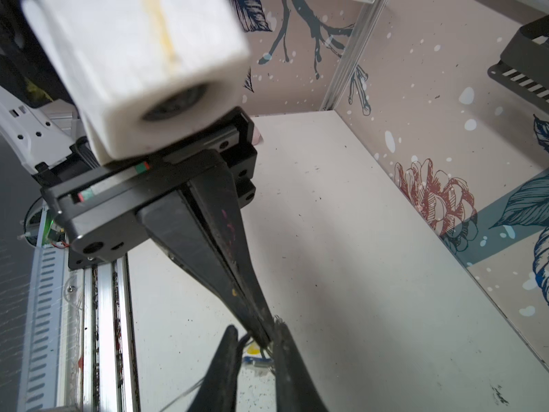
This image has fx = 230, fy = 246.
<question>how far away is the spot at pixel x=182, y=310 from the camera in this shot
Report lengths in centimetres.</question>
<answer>38.4</answer>
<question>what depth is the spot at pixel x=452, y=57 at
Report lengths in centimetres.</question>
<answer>56.7</answer>
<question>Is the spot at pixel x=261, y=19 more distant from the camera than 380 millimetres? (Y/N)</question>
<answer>Y.</answer>
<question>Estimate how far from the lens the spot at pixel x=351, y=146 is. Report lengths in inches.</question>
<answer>30.0</answer>
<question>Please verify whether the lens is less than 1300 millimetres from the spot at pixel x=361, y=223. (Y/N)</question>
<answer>Y.</answer>
